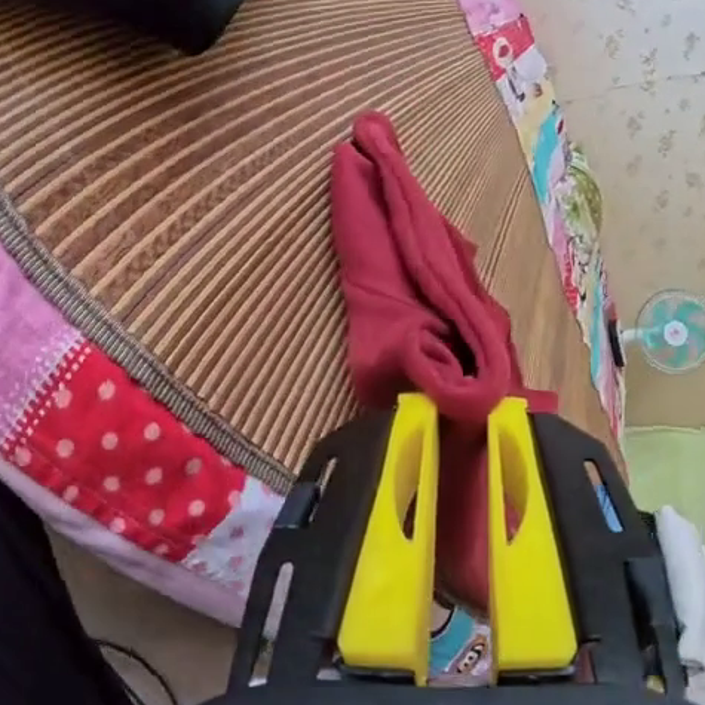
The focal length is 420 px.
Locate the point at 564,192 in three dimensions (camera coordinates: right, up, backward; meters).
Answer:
(0.639, 0.531, -1.161)

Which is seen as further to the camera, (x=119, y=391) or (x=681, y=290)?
(x=681, y=290)

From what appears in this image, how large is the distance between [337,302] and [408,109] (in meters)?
0.29

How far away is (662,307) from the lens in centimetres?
140.1

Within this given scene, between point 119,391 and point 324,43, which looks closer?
point 119,391

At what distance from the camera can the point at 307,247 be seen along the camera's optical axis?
0.29 m

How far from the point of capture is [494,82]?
71.5cm

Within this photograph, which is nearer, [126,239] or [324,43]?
[126,239]

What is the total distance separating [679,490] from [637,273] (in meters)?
1.26

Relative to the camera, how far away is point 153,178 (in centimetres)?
21.1

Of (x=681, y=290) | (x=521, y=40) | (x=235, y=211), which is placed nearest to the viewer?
(x=235, y=211)

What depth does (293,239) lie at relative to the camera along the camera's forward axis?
28.0 cm

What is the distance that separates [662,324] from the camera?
139.5cm

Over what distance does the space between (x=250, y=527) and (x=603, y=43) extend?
168.3 cm

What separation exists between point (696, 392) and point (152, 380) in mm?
2452

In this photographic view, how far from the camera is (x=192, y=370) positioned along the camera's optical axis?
8.36 inches

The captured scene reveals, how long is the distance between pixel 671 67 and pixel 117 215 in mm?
1684

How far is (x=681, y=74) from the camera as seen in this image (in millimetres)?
972

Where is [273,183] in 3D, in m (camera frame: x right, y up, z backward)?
(-0.057, 0.113, -0.275)

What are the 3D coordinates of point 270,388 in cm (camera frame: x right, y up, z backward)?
(-4.8, -2.0, -24.6)

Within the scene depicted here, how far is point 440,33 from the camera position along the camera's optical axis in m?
0.55

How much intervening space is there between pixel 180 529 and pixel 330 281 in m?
0.18

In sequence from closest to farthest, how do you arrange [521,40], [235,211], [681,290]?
[235,211] → [521,40] → [681,290]
